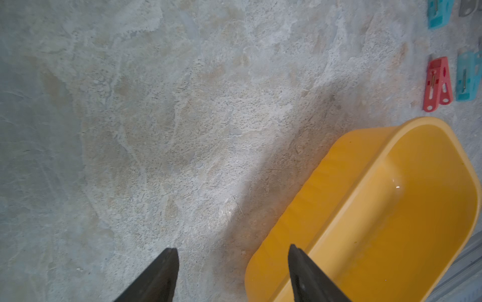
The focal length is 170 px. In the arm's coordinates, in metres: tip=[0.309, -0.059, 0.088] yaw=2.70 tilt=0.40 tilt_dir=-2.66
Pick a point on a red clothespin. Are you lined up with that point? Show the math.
Red clothespin: at (434, 91)
Spot straight below the gripper: (216, 197)
Offset right in the picture ≈ 0.270 m
Offset up in the picture ≈ 0.105 m
Picture right, in the arm's axes = (cos(yaw), sin(yaw)) = (cos(2.70), sin(2.70)) = (-0.904, 0.427)
Picture up, in the arm's axes = (-sin(yaw), cos(yaw)) = (-0.427, -0.904)
Move = offset right × picture right + offset up × picture up = 0.270 × (-0.904, 0.427) + 0.105 × (-0.427, -0.904) = (-0.289, 0.020) m
Goal = tip + move = (0.309, -0.059) + (-0.289, 0.020) = (0.020, -0.039) m
Distance to move = √((-0.289)² + 0.020²) = 0.290 m
Lined up (within 0.02 m)? 0.290 ≥ 0.02, so no
